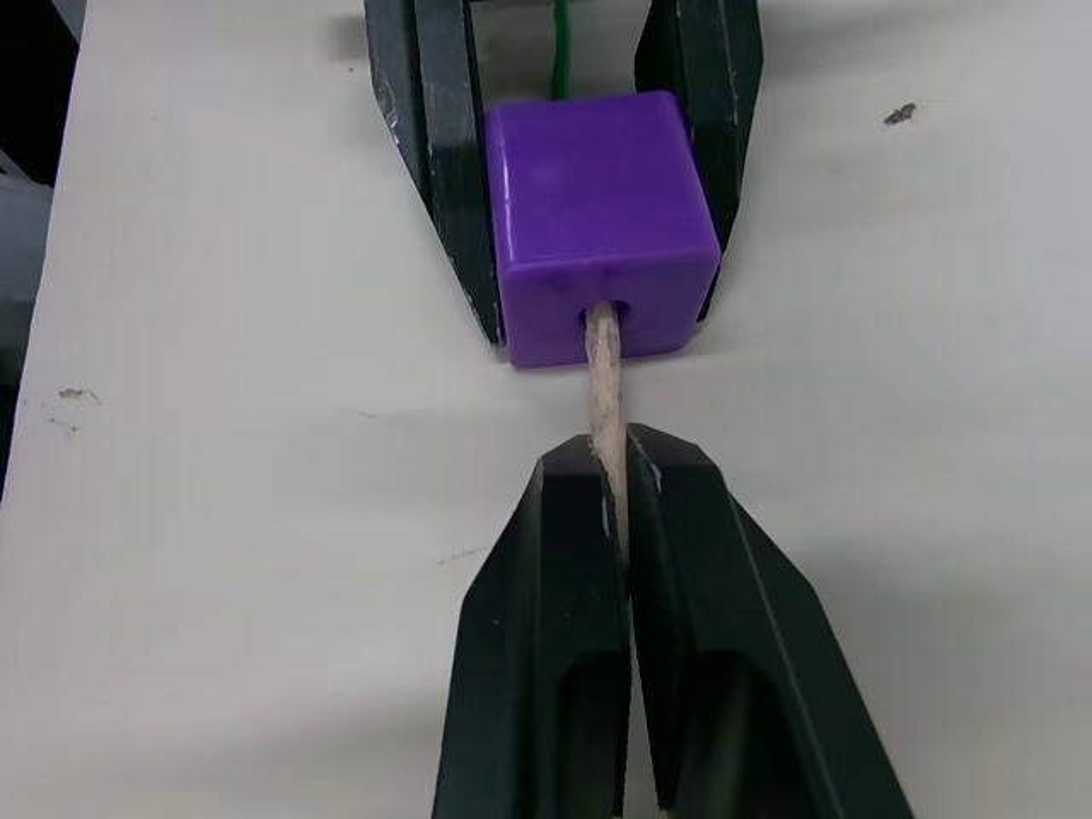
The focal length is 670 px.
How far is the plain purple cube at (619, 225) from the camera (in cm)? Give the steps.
Real span ~ 3.0 cm
Opposite edges: (495, 239), (709, 215)
Apparent span = sqrt((709 - 495)**2 + (239 - 215)**2) = 215 px
Depth = focal length * real span / apparent span = 670 * 3.0 / 215 = 9.3 cm
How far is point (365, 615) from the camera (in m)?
0.09
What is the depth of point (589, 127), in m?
0.10
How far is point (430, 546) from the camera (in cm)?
9.6
